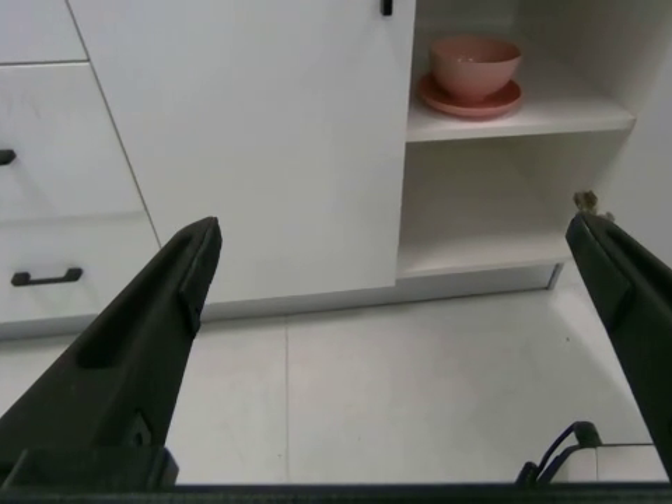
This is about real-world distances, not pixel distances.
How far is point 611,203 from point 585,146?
0.119m

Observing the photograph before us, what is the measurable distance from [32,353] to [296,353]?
48.8cm

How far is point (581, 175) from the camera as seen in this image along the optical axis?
0.824 metres

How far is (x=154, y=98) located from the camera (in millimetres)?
595

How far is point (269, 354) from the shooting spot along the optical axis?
2.800 feet

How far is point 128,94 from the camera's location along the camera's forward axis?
1.932 ft

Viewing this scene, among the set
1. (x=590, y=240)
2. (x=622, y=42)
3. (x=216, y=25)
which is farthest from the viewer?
(x=622, y=42)

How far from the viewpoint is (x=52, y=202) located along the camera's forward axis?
0.677 m

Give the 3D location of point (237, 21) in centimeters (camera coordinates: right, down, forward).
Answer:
(-11.5, -27.0, 54.8)

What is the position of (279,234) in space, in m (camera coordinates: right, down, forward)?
(-0.089, -0.028, 0.743)

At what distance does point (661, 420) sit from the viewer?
0.087 metres

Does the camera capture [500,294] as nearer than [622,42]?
No

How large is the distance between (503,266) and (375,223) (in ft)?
0.951

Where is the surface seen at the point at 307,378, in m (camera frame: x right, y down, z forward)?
(-0.050, 0.224, 0.814)

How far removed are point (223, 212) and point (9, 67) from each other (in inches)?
11.77

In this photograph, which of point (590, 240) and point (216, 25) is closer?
point (590, 240)

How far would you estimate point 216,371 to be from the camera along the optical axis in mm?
832

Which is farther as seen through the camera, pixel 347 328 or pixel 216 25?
pixel 347 328

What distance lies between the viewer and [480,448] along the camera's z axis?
2.332ft

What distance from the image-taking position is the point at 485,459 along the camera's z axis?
698 millimetres

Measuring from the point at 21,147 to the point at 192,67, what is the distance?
0.255 m

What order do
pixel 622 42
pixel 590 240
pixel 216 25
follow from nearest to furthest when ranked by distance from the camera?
pixel 590 240 < pixel 216 25 < pixel 622 42

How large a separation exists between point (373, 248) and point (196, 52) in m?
0.393
